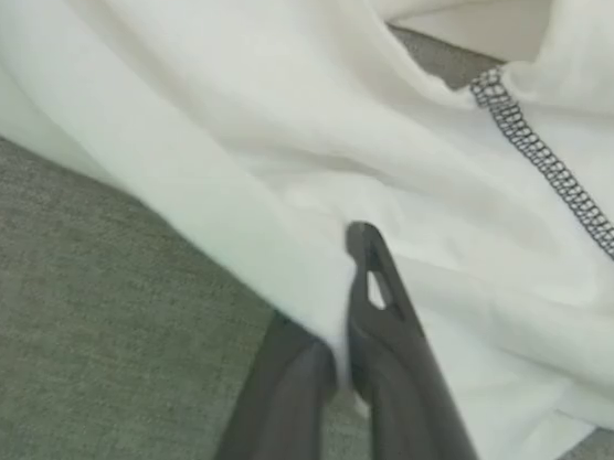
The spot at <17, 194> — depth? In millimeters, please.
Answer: 123 millimeters
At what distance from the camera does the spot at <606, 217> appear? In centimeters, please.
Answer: 16.8 centimeters
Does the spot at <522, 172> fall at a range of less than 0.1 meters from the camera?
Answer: No
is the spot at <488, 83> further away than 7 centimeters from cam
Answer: Yes
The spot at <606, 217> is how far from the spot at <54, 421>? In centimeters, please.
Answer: 16.2 centimeters
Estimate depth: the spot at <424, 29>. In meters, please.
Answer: 0.164 meters
